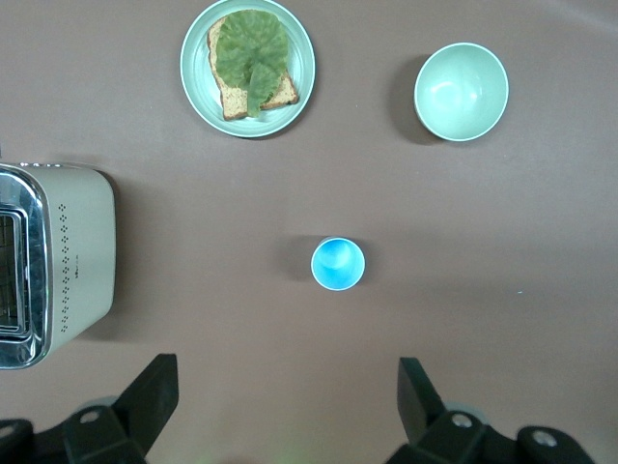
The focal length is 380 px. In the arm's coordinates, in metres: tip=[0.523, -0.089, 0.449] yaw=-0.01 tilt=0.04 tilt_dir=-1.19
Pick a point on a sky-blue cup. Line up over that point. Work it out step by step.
Sky-blue cup: at (338, 260)
Going straight down, the gripper lands at: (301, 239)
Gap right in the image ~ 0.058 m
Gap up in the image ~ -0.033 m
Image right, in the arm's axes = (cos(yaw), sin(yaw)) = (cos(-0.01), sin(-0.01)) = (1.000, -0.010)
Image up, in the arm's axes = (-sin(yaw), cos(yaw)) = (0.010, 1.000)
Move = gap right * image right + gap up * image up = 0.058 * (1.000, -0.010) + (-0.033) * (0.010, 1.000) = (0.058, -0.034) m
Target = tip + move = (0.523, -0.089) + (0.058, -0.034) = (0.581, -0.123) m
Length of the move = sqrt(0.058**2 + (-0.034)**2) = 0.067 m
Lined up before the move (within 0.02 m)? 0.067 >= 0.02, so no
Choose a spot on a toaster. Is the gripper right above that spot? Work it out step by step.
Toaster: at (56, 207)
Going straight down, the gripper lands at: (301, 239)
Gap right in the image ~ -0.295 m
Gap up in the image ~ 0.067 m
Image right, in the arm's axes = (cos(yaw), sin(yaw)) = (cos(-0.01), sin(-0.01)) = (1.000, -0.010)
Image up, in the arm's axes = (-sin(yaw), cos(yaw)) = (0.010, 1.000)
Move = gap right * image right + gap up * image up = -0.295 * (1.000, -0.010) + 0.067 * (0.010, 1.000) = (-0.294, 0.070) m
Target = tip + move = (0.523, -0.089) + (-0.294, 0.070) = (0.229, -0.019) m
Length of the move = sqrt((-0.294)**2 + 0.070**2) = 0.302 m
Lined up (within 0.02 m)? 0.302 >= 0.02, so no
